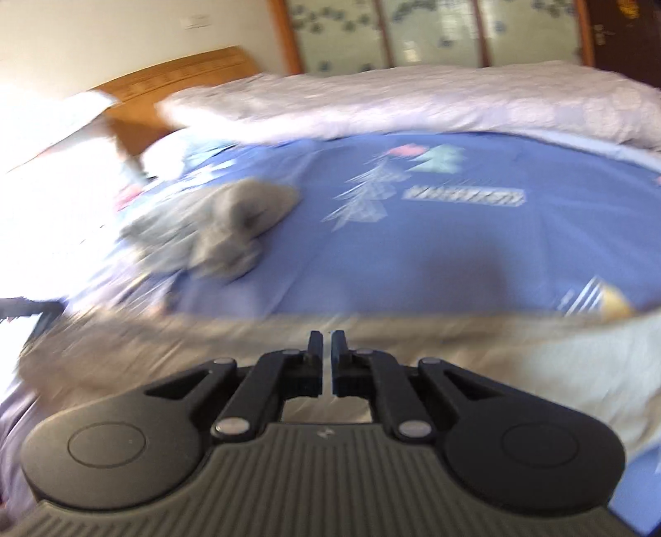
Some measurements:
Depth difference? the wooden headboard near (174, 79) vs. pixel (219, 396). Measure in centimeters. Roughly is fine. 105
Give me the depth of pixel (61, 263). Measure in centimeters. Roughly is fine. 56
Quick sanity check: the pants near (496, 343) more than 30 centimetres out from the camera? Nope
